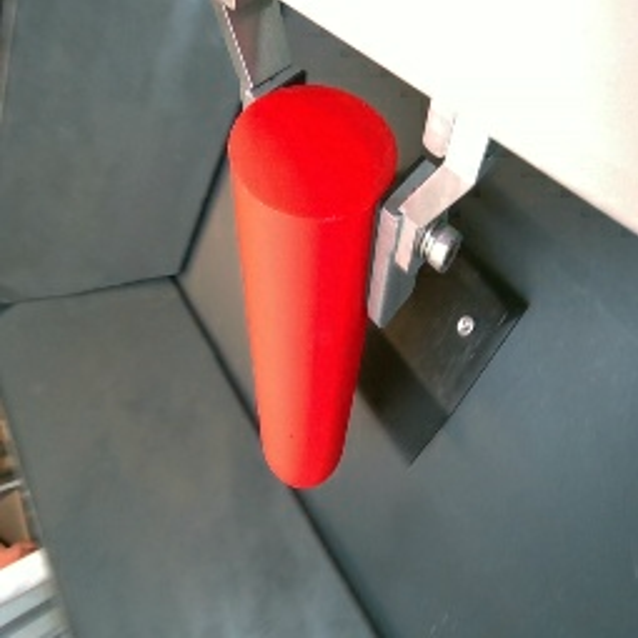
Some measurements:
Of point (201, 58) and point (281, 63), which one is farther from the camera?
Point (201, 58).
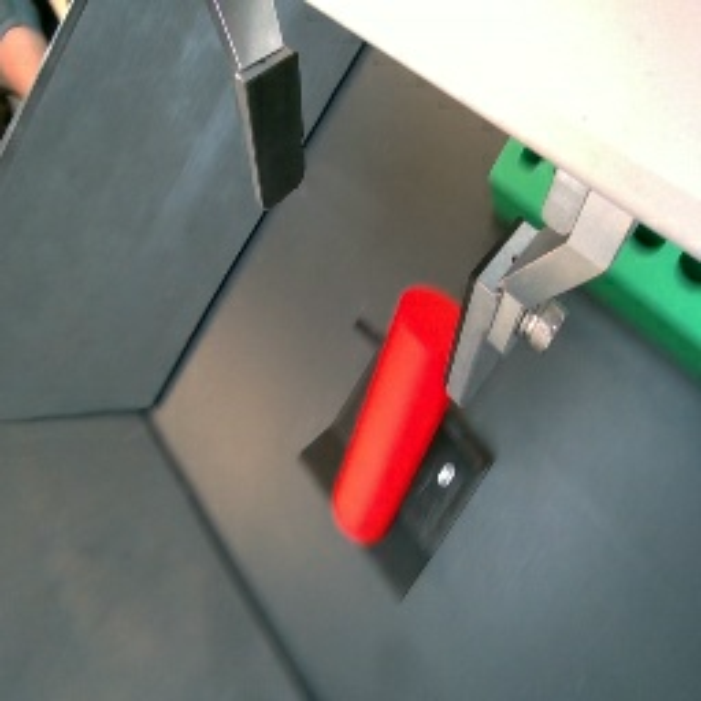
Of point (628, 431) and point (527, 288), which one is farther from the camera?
Point (628, 431).
